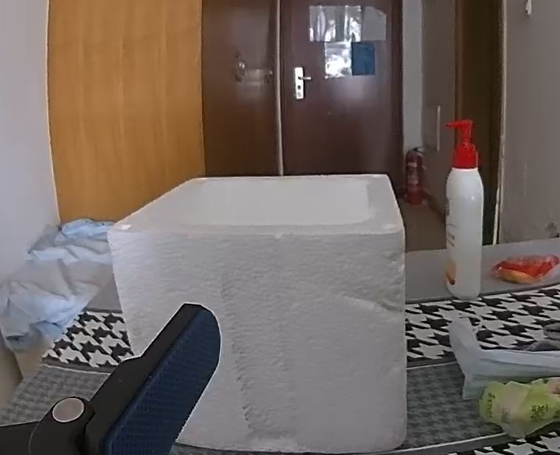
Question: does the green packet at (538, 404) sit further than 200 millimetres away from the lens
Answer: Yes.

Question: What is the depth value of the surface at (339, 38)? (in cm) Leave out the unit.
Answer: 372.9

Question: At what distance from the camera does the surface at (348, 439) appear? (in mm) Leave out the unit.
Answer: 299

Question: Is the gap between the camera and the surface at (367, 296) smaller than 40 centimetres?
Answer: Yes.

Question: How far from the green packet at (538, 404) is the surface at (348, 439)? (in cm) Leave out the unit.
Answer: 12.9

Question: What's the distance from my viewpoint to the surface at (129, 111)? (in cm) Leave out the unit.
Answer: 151.4

